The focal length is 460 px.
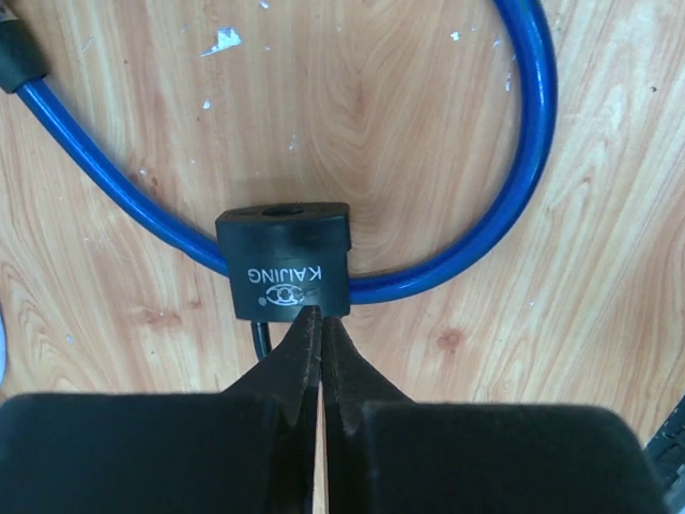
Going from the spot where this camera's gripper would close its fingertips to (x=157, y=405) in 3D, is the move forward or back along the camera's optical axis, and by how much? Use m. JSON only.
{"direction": "back", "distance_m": 0.115}

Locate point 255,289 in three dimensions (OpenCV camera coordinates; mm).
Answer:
(-38, 14, 199)

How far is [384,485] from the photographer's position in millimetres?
32

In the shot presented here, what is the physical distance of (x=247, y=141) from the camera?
201mm

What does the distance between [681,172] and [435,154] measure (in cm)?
9.0

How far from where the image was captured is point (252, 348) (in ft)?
0.895

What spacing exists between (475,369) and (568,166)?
11.7 centimetres

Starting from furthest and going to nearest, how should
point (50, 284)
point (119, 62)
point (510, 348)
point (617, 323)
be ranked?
point (50, 284) → point (510, 348) → point (617, 323) → point (119, 62)

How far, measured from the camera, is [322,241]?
0.187 metres

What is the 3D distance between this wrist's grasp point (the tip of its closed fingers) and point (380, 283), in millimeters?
76

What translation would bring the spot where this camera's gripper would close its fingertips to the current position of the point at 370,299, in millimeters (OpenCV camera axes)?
(20, 0, 73)

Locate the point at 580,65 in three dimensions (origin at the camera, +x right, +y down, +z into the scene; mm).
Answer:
(82, -66, 162)

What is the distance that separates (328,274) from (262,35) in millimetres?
96

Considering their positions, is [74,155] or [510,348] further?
[510,348]

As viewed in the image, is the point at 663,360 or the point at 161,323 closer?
the point at 663,360

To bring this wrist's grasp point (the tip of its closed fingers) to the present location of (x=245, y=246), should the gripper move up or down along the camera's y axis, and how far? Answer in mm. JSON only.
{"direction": "up", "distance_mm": 24}

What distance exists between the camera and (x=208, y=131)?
0.201m

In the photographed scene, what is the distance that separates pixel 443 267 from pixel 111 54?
0.168 m

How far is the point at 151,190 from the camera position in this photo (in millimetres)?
224

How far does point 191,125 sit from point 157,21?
42 millimetres

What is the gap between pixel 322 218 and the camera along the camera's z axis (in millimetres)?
184

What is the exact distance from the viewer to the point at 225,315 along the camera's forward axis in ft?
0.861

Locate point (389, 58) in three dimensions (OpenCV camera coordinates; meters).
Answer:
(0.017, -0.073, 0.172)

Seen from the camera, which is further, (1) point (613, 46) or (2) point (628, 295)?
(2) point (628, 295)

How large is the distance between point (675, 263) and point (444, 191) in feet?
0.328

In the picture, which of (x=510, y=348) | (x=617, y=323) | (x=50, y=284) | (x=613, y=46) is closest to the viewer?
(x=613, y=46)

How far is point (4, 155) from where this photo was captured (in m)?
0.229
